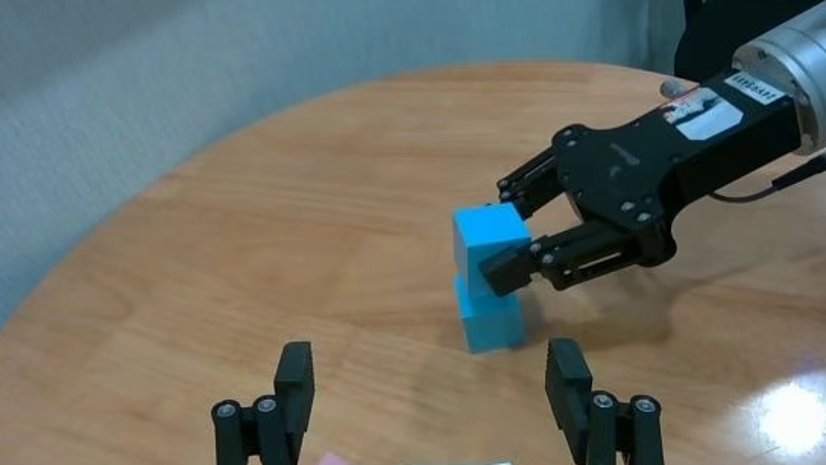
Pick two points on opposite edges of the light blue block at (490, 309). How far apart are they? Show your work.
Physical size ≈ 2.9 cm
Opposite edges: (461, 315), (517, 305)
Apparent size = √((517 - 461)² + (315 - 305)²) = 57 px
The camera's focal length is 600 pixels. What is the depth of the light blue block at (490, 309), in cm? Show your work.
Depth = focal length × physical size / apparent size = 600 × 2.9 / 57 = 30.5 cm
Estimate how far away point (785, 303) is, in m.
0.295
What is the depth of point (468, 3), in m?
0.821
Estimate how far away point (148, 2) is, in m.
0.491
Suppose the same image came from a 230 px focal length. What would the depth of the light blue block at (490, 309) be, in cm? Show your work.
Depth = focal length × physical size / apparent size = 230 × 2.9 / 57 = 11.7 cm
